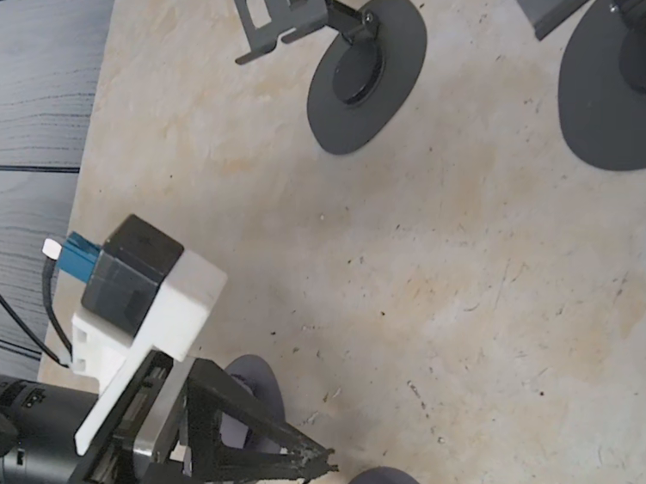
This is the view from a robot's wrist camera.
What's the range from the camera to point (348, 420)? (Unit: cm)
30.8cm.

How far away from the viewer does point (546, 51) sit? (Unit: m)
0.294m.

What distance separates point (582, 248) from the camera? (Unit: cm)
25.6cm.

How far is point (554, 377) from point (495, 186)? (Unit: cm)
8.7cm.

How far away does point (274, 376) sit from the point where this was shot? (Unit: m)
0.355m.

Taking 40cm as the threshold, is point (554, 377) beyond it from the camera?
Nope.

